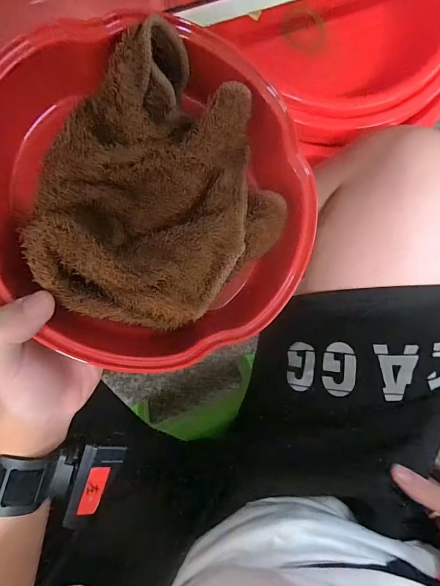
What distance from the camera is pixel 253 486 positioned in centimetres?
35.2

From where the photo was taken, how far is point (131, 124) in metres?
0.208

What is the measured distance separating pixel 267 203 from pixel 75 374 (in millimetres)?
171

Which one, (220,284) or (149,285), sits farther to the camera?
(220,284)

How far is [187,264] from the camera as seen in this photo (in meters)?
0.202

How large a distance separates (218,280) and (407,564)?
0.278m

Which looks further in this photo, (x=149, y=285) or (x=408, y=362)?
(x=408, y=362)

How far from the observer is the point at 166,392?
2.208 ft

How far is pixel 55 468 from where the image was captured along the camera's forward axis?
0.241 meters

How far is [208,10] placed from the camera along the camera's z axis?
0.752ft

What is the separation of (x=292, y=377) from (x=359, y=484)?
0.108 m

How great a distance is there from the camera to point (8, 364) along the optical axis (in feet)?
0.592

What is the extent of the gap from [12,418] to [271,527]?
0.210 m

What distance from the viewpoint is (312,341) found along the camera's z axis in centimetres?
34.4

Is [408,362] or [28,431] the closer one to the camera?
[28,431]

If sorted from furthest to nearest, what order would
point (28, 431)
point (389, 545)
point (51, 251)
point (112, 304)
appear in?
point (389, 545)
point (28, 431)
point (112, 304)
point (51, 251)

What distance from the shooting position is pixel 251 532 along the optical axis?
277 millimetres

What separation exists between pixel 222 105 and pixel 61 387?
0.660ft

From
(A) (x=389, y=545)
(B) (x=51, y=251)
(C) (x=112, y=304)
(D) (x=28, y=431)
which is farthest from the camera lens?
(A) (x=389, y=545)

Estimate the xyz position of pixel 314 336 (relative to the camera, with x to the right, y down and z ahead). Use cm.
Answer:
(9.2, 4.2, 34.3)

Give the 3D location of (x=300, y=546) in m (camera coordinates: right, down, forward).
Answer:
(0.062, 0.194, 0.270)

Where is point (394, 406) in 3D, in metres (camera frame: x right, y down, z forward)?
(0.157, 0.102, 0.316)

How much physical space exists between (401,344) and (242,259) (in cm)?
18.3
